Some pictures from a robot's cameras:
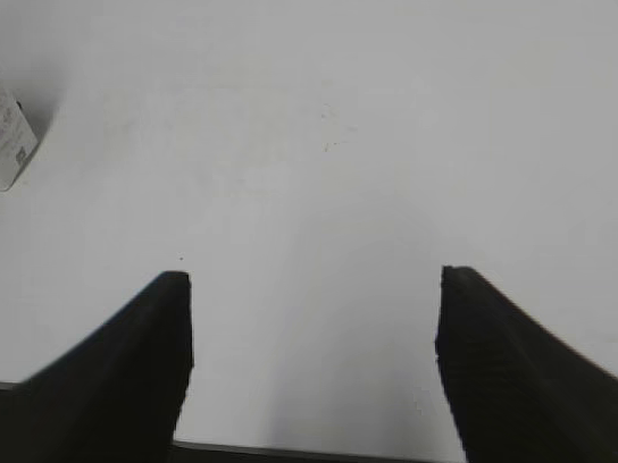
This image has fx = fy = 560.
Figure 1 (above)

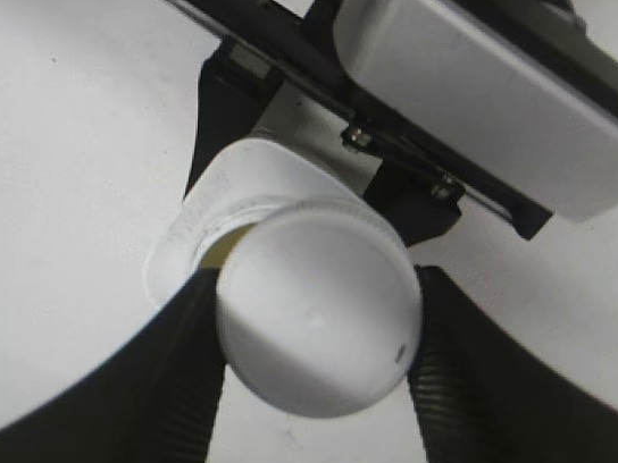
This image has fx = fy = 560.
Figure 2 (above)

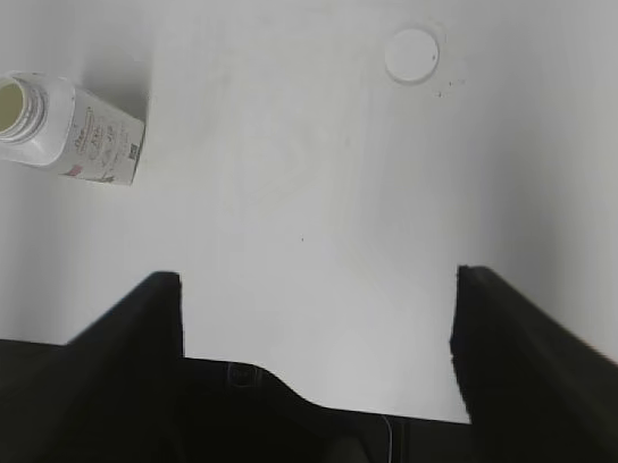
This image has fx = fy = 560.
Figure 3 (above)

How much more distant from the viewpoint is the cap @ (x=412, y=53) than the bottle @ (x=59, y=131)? About 0.055 m.
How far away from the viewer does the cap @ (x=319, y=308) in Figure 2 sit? About 0.105 m.
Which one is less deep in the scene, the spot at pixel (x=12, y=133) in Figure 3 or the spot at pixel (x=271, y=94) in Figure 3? The spot at pixel (x=12, y=133) in Figure 3.
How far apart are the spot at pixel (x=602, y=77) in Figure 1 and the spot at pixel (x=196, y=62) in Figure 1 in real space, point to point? About 0.383 m.
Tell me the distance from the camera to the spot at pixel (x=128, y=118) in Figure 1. About 0.466 m.
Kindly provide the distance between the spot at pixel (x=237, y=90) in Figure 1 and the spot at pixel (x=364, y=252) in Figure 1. About 0.195 m.
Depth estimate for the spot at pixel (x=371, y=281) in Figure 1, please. About 0.391 m.
